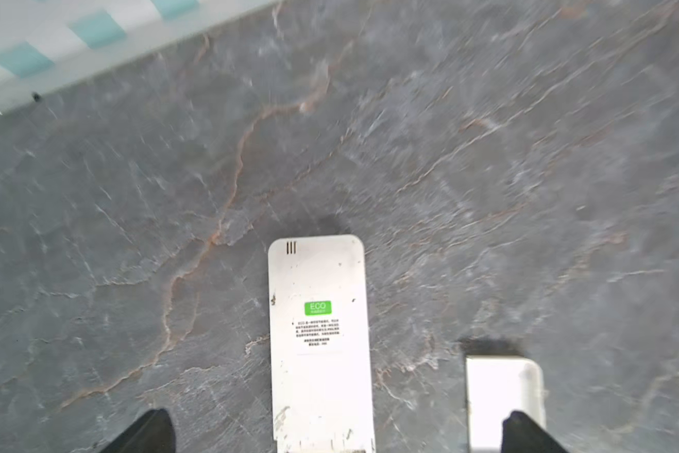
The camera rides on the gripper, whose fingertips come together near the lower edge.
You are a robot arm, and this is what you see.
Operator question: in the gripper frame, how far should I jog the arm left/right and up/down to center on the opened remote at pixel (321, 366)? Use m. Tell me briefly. You'd move 0.004 meters left and 0.056 meters down.
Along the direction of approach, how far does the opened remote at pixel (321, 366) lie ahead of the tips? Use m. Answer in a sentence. The approach depth from the fingertips to the opened remote at pixel (321, 366) is about 0.078 meters.
